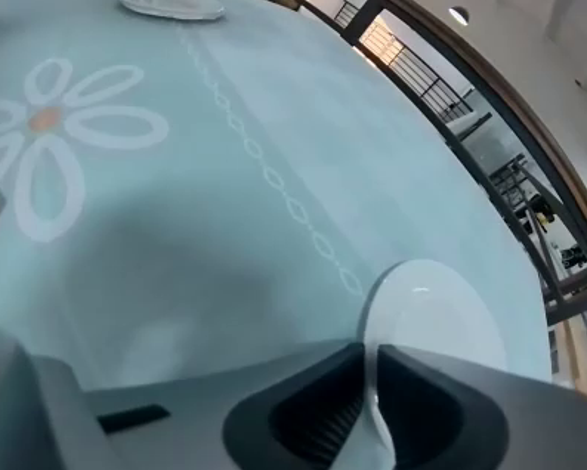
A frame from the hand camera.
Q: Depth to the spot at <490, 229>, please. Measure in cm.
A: Approximately 29.5 centimetres.
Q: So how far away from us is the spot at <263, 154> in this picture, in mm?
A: Its depth is about 155 millimetres.
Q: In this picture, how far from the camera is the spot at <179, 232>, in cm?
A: Approximately 10.7 centimetres.
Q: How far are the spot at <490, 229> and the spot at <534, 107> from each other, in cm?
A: roughly 598.0 centimetres
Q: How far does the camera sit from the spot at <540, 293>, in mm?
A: Roughly 294 millimetres.
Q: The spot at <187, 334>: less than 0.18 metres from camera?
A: Yes.
